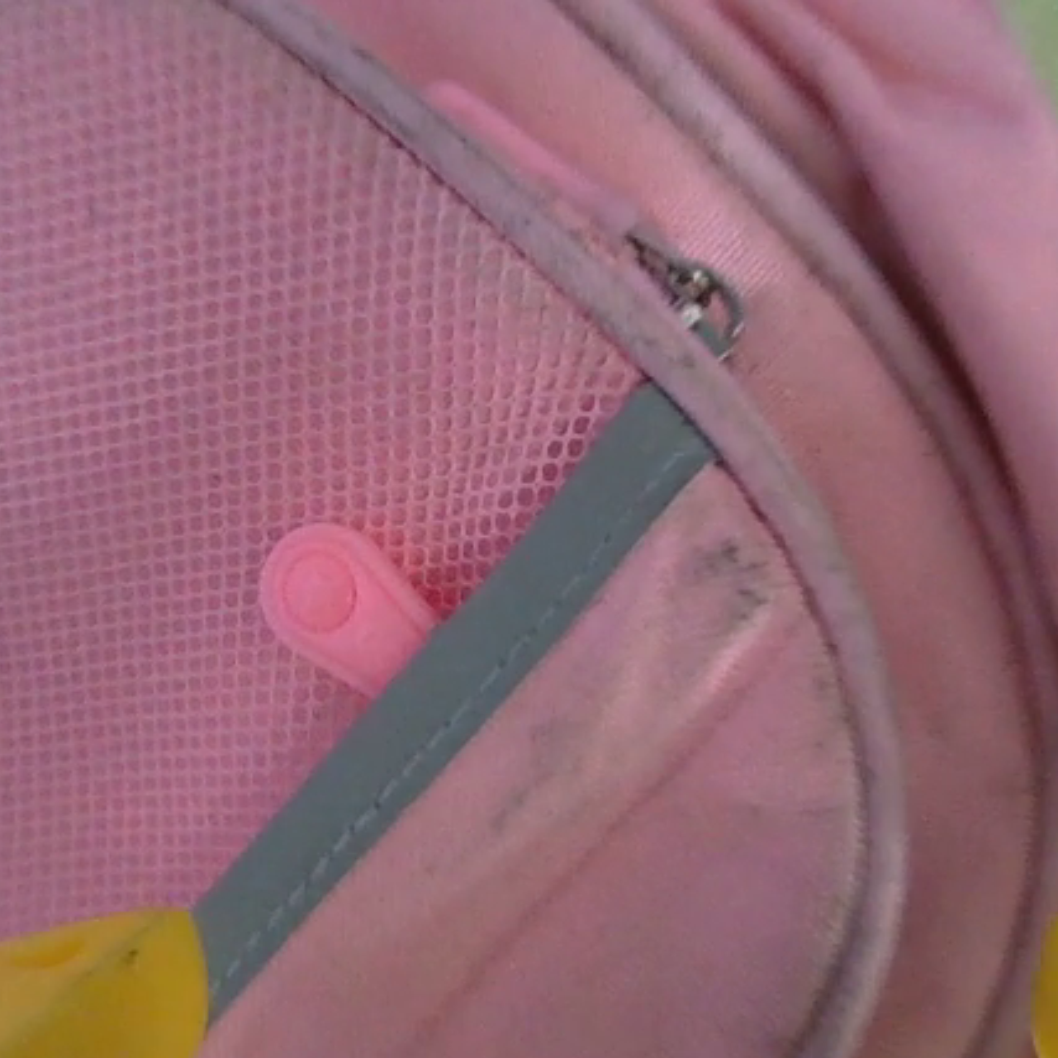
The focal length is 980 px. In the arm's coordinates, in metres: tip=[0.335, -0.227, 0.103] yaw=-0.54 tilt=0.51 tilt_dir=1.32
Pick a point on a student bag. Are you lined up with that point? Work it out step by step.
Student bag: pixel (630, 818)
Going straight down, the gripper lands at: (624, 880)
Offset right in the picture ≈ 0.000 m
Offset up in the picture ≈ 0.007 m
Picture right, in the arm's axes = (cos(yaw), sin(yaw)) = (cos(-0.54), sin(-0.54)) = (0.858, -0.514)
Picture up, in the arm's axes = (-sin(yaw), cos(yaw)) = (0.514, 0.858)
Move = offset right * picture right + offset up * picture up = 0.000 * (0.858, -0.514) + 0.007 * (0.514, 0.858) = (0.004, 0.006) m
Goal = tip + move = (0.335, -0.227) + (0.004, 0.006) = (0.339, -0.221) m
Distance to move = sqrt(0.004^2 + 0.006^2) = 0.007 m
Lined up (within 0.02 m)? 0.007 < 0.02, so yes
